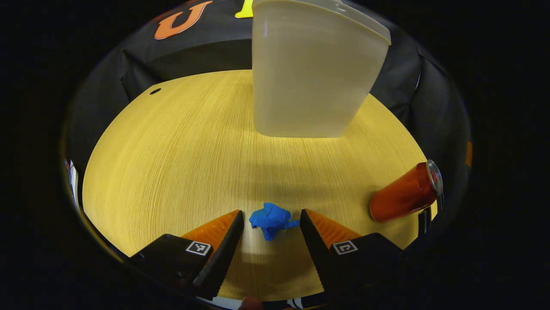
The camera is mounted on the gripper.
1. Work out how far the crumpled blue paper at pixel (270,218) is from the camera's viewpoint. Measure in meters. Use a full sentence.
The crumpled blue paper at pixel (270,218) is at a depth of 0.116 meters.
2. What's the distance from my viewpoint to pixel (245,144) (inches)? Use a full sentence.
Pixel (245,144) is at a depth of 7.4 inches.
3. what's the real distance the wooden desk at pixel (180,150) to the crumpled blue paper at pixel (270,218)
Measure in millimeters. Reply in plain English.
Straight-line distance, the wooden desk at pixel (180,150) to the crumpled blue paper at pixel (270,218): 162 millimeters.
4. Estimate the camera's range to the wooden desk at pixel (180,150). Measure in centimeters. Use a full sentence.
In camera coordinates, the wooden desk at pixel (180,150) has a depth of 16.7 centimeters.
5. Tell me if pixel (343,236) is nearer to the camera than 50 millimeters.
no
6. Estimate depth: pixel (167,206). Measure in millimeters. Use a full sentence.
Along the camera's viewing axis, pixel (167,206) is 118 millimeters out.
